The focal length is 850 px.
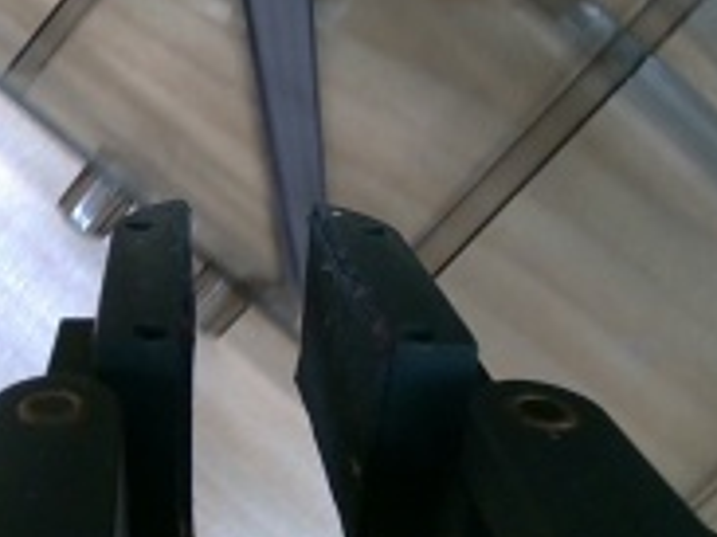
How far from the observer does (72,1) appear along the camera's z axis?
14.1cm

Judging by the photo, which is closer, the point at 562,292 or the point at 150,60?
the point at 150,60

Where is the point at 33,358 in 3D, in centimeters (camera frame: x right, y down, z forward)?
(-6.1, 1.7, 15.2)

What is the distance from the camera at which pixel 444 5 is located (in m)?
0.15

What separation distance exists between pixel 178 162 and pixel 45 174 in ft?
0.08

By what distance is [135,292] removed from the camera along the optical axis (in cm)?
7.9

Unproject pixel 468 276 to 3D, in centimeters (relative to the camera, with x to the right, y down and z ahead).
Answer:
(1.9, 0.1, 16.2)

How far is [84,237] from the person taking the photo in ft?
0.49

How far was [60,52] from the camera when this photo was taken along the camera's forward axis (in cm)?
14.2

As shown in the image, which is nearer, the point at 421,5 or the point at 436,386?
the point at 436,386

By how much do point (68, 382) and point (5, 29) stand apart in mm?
93

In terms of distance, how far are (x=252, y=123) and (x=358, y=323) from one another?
7.5 centimetres

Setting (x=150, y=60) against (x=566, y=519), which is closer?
(x=566, y=519)

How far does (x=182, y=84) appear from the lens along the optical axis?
0.15m

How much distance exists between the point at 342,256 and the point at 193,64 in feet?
0.23

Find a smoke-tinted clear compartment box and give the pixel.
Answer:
(566, 150)

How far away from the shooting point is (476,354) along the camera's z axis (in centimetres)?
7.8

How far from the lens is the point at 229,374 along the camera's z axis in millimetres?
159
